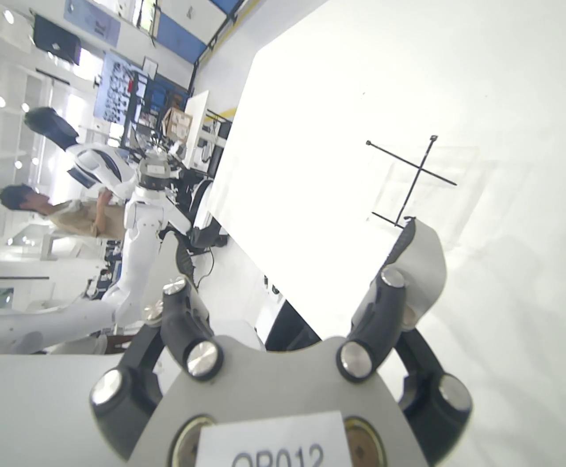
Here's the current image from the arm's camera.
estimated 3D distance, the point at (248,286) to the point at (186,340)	180.1 cm
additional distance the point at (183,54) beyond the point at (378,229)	406.7 cm
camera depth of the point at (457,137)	21.0 cm
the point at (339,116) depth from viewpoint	33.8 cm
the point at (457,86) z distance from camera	21.7 cm
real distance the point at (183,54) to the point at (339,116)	584.9 cm
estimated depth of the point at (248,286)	177.0 cm
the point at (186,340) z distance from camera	6.5 cm
